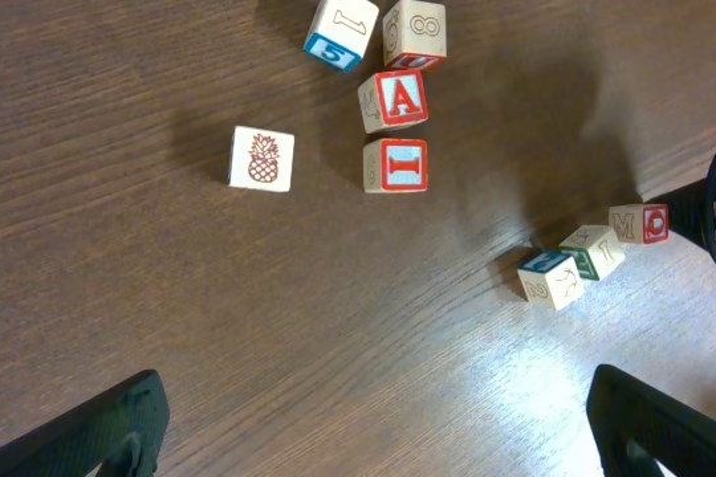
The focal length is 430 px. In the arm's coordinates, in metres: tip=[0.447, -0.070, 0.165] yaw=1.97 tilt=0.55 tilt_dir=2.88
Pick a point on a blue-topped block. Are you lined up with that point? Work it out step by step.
Blue-topped block: at (321, 47)
Where the gripper would land: (275, 285)
Error right in the image ≈ 0.023 m
Error up in the image ≈ 0.139 m
Image right, in the arm's axes = (cos(yaw), sin(yaw)) = (cos(1.97), sin(1.97)) = (-0.389, 0.921)
Image up, in the arm's axes = (-sin(yaw), cos(yaw)) = (-0.921, -0.389)
Move = error right × image right + error up × image up = 0.023 × (-0.389, 0.921) + 0.139 × (-0.921, -0.389) = (-0.137, -0.033) m
Goal = tip + move = (0.447, -0.070) + (-0.137, -0.033) = (0.310, -0.103) m
Distance to move = √((-0.137)² + (-0.033)²) = 0.141 m
Lined up (within 0.02 m)? 0.141 ≥ 0.02, so no
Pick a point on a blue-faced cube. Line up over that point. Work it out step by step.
Blue-faced cube: at (548, 273)
Where the gripper would land: (275, 285)
Error right in the image ≈ 0.181 m
Error up in the image ≈ 0.005 m
Image right, in the arm's axes = (cos(yaw), sin(yaw)) = (cos(1.97), sin(1.97)) = (-0.389, 0.921)
Image up, in the arm's axes = (-sin(yaw), cos(yaw)) = (-0.921, -0.389)
Move = error right × image right + error up × image up = 0.181 × (-0.389, 0.921) + 0.005 × (-0.921, -0.389) = (-0.075, 0.165) m
Goal = tip + move = (0.447, -0.070) + (-0.075, 0.165) = (0.372, 0.095) m
Distance to move = √((-0.075)² + 0.165²) = 0.181 m
Lined up before moving (within 0.02 m)? 0.181 ≥ 0.02, so no
